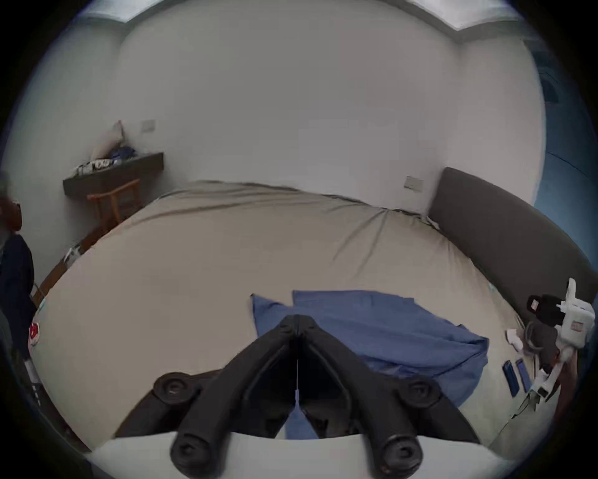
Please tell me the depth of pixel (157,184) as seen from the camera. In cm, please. Roughly 116 cm
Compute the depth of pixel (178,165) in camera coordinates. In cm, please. Roughly 110 cm
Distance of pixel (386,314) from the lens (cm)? Roughly 41 cm
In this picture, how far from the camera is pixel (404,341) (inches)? Roughly 13 in
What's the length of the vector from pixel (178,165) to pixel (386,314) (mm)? Roughly 1577 mm
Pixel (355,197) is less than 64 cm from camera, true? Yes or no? No
